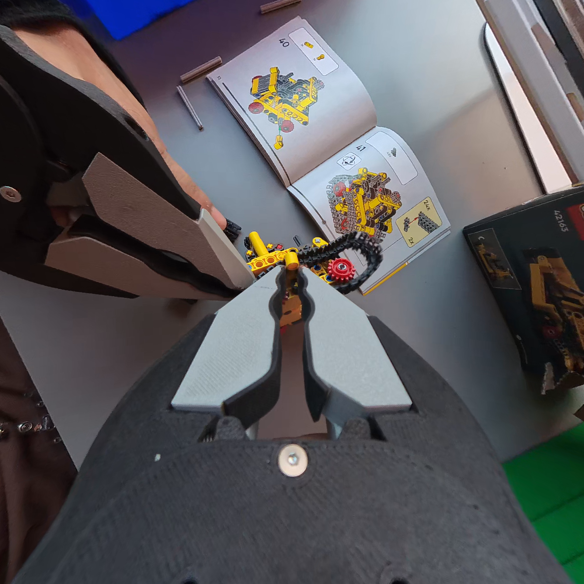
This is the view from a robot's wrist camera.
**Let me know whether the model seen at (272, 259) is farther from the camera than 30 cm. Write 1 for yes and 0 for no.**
0

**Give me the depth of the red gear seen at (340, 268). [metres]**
0.156 m

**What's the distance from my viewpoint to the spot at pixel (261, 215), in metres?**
0.219 m

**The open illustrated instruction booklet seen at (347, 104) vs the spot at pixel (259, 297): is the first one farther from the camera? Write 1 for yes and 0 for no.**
1

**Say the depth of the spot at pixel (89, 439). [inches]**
8.2 in

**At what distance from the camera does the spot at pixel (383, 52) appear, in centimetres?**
22.5 cm

